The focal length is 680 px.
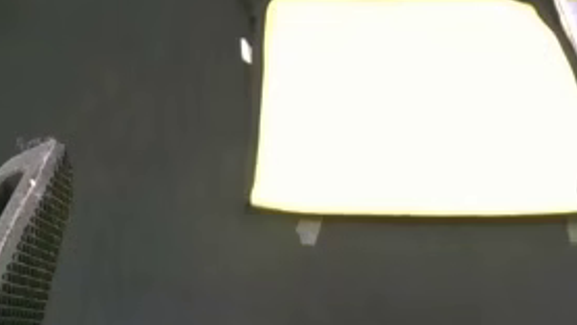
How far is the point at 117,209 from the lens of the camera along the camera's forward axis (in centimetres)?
52.7

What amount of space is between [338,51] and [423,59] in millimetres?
81

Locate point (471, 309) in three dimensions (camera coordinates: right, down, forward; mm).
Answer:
(129, 104, 472)

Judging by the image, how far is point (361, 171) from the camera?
1.819 ft

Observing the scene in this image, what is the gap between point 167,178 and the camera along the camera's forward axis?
0.55 metres

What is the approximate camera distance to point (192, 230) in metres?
0.51

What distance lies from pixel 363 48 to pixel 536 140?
0.604 feet

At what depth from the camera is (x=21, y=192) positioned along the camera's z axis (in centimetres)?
10.4

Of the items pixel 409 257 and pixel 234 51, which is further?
pixel 234 51

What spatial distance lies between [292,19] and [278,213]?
0.809 ft

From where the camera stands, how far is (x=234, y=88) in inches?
25.25

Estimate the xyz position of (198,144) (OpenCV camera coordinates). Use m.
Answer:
(-0.078, -0.014, 0.585)

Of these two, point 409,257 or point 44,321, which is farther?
point 409,257

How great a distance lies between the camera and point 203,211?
52.9 cm

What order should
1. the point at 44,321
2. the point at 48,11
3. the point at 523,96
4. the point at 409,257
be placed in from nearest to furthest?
the point at 44,321 < the point at 409,257 < the point at 523,96 < the point at 48,11

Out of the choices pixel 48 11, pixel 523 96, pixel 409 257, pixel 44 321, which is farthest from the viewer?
pixel 48 11

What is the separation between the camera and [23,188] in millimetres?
105

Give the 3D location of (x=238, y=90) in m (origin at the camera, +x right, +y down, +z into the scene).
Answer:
(-0.047, -0.066, 0.639)

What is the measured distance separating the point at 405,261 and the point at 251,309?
122 millimetres

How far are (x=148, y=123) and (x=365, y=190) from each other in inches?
8.05

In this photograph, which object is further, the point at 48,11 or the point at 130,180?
the point at 48,11

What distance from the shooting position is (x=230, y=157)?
22.62 inches

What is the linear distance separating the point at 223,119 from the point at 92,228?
160 millimetres
